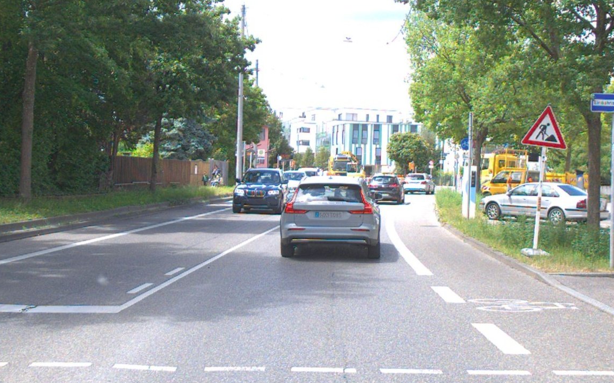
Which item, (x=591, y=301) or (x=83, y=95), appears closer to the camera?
(x=591, y=301)

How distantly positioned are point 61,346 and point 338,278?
6.02 meters

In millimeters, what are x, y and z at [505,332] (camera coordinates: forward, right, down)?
(8687, 1987, 1347)

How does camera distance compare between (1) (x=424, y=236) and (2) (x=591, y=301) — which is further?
(1) (x=424, y=236)

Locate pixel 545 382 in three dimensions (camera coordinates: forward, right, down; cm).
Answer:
(657, 180, 138)

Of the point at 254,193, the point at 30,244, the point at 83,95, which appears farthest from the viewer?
the point at 254,193

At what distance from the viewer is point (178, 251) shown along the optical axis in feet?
56.2

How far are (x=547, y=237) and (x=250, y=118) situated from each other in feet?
166

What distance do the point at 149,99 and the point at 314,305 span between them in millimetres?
26867

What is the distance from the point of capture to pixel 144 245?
1818 cm

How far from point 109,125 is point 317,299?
2737 centimetres

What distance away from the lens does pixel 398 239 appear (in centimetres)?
2070

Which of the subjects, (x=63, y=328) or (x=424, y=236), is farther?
(x=424, y=236)

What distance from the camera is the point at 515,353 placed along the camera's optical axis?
7.67m

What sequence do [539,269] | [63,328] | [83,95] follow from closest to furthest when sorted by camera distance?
[63,328] → [539,269] → [83,95]

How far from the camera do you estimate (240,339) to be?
8.23m

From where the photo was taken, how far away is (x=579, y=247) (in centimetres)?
1547

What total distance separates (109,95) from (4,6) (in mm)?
10811

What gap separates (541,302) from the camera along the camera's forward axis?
1072 centimetres

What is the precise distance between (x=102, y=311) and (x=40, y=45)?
13.9 metres

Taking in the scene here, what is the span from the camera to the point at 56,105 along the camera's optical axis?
32.8 m

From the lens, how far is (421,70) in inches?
1629

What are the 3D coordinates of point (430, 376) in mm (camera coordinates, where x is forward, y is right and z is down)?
(6759, 966, 1377)
